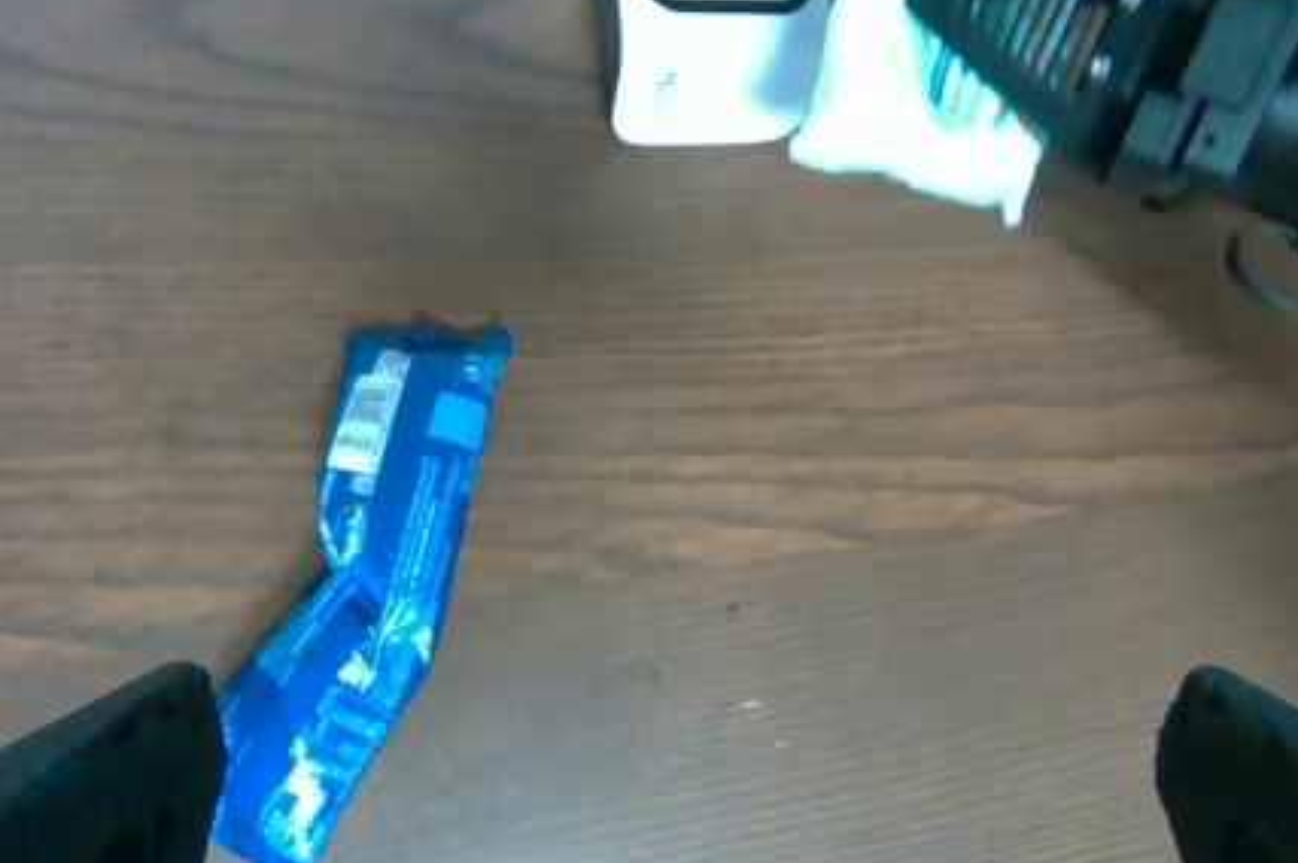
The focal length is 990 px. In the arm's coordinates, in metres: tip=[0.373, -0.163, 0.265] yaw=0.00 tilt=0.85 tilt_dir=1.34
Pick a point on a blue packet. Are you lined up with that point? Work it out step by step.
Blue packet: at (329, 679)
Where the gripper would land if it went straight down: (479, 742)
Error right in the image ≈ -0.050 m
Error up in the image ≈ 0.017 m
Image right, in the arm's axes = (cos(yaw), sin(yaw)) = (cos(0.00), sin(0.00)) = (1.000, 0.000)
Image up, in the arm's axes = (-sin(yaw), cos(yaw)) = (0.000, 1.000)
Move = error right · image right + error up · image up = -0.050 · (1.000, 0.000) + 0.017 · (0.000, 1.000) = (-0.050, 0.017) m
Target = tip + move = (0.373, -0.163) + (-0.050, 0.017) = (0.323, -0.146) m
Length of the move = √((-0.050)² + 0.017²) = 0.053 m
Lined up (within 0.02 m)? 0.053 ≥ 0.02, so no
